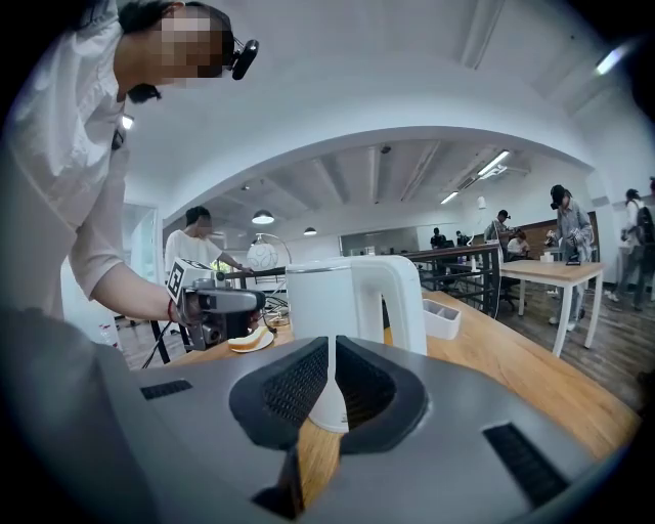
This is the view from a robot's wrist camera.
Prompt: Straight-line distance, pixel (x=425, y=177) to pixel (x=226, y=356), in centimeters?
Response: 613.4 cm

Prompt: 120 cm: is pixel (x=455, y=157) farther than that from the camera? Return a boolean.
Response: True

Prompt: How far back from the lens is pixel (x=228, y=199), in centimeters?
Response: 425.1 cm or so.

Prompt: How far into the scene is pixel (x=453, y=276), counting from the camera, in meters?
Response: About 1.137 m from the camera.

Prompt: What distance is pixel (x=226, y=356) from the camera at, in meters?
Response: Close to 0.382 m.

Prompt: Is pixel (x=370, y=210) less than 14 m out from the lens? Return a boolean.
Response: True

